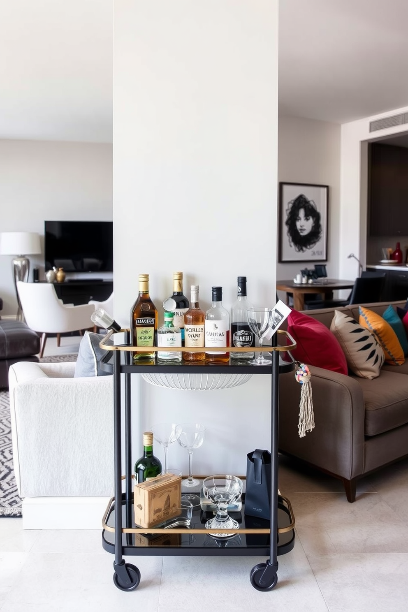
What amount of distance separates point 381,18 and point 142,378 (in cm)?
342

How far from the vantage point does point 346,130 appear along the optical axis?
274 inches

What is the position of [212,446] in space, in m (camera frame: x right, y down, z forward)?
(0.03, 0.57, 2.08)

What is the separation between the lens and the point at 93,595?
1.70 metres

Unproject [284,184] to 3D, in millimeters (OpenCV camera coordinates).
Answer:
(1020, -1546, 6535)

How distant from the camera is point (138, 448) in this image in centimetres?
205

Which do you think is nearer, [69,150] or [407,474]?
[407,474]

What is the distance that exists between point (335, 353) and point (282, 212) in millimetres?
4108

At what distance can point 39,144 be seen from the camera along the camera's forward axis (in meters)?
7.30

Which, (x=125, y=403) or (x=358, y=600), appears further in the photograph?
(x=125, y=403)

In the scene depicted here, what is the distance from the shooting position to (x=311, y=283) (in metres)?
5.48

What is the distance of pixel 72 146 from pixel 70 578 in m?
6.65

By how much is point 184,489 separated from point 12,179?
6.33m

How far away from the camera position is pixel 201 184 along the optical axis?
76.5 inches

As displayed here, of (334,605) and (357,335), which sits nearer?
(334,605)

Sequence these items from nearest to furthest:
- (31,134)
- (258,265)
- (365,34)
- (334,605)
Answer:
(334,605), (258,265), (365,34), (31,134)

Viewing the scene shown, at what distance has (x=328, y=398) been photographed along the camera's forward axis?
243 centimetres

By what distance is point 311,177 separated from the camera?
6805 millimetres

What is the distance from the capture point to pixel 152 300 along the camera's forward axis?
1.95 m

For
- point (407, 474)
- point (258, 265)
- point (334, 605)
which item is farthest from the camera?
point (407, 474)

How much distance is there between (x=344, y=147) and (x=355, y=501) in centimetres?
565

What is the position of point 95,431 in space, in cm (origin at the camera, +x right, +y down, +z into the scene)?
(-44, 51, 210)

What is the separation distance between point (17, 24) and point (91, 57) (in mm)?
747
